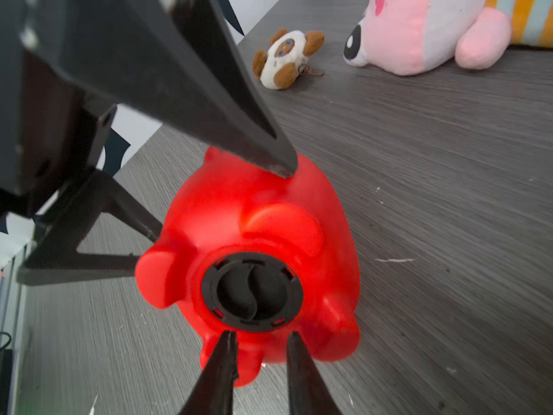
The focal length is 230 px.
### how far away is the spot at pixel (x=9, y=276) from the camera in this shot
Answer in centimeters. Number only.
39.6

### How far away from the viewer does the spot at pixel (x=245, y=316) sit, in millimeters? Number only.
99

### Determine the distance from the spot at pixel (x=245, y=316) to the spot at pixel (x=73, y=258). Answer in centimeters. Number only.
9.1

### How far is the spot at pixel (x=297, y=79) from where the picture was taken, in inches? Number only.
12.3

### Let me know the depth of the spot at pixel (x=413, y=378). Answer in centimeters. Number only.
13.2

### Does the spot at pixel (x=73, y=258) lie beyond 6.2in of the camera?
No.

